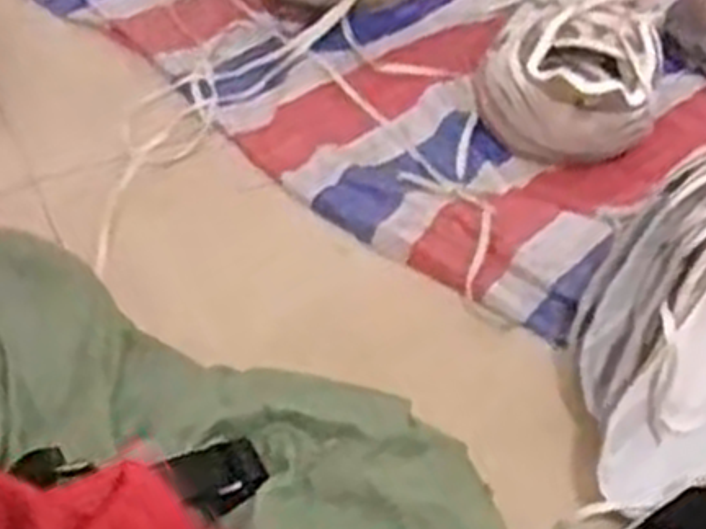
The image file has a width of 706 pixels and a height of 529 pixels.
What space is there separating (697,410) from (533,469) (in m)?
0.145

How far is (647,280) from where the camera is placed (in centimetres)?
98.2

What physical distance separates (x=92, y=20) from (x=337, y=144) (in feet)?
1.406

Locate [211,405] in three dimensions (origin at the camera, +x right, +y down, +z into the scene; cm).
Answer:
(-10.9, 11.3, 98.1)

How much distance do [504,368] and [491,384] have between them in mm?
21

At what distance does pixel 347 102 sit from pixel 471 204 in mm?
213

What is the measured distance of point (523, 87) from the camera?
1.172 metres

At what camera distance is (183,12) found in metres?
1.500

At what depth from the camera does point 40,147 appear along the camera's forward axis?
1.359m

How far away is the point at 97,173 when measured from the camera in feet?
4.298

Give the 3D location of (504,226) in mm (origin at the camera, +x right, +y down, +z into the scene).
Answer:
(145, -36, 1163)

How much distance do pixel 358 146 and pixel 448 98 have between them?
0.115 metres

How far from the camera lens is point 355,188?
1241mm

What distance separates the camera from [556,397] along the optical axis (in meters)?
1.046

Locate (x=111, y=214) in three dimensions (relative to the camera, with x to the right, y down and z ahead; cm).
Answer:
(-23.4, -4.7, 125.2)

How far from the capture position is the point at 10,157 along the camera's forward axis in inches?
53.29

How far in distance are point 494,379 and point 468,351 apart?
3.7cm

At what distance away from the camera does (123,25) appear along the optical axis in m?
1.539
